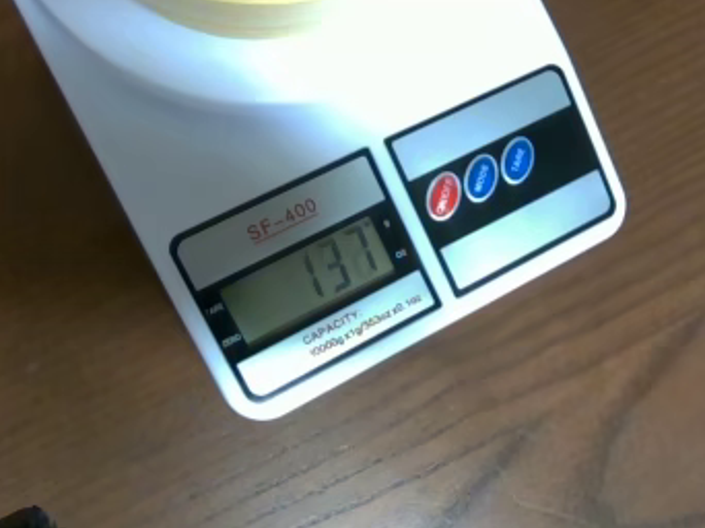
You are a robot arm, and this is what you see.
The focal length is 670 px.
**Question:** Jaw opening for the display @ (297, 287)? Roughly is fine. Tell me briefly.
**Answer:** Around 2 centimeters, I'd say.

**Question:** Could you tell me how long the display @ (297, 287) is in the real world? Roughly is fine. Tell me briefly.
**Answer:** 5 centimeters.

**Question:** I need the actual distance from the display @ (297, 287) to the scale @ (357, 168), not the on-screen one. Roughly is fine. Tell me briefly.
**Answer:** Just about 4 centimeters.

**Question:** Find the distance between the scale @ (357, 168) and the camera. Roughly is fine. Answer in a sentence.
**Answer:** The scale @ (357, 168) sits about 21 centimeters away.

